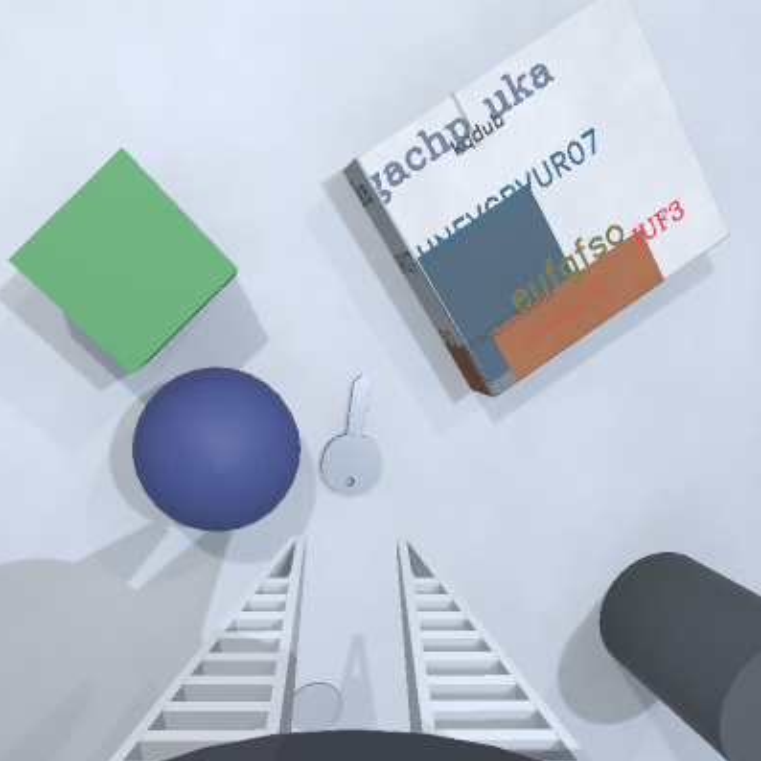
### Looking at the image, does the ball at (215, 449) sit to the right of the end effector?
no

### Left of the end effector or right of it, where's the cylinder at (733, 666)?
right

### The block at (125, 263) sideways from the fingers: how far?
6.7 cm to the left

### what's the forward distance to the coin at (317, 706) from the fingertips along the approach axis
7.8 cm

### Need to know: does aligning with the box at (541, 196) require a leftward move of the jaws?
no

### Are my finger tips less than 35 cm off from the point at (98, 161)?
yes

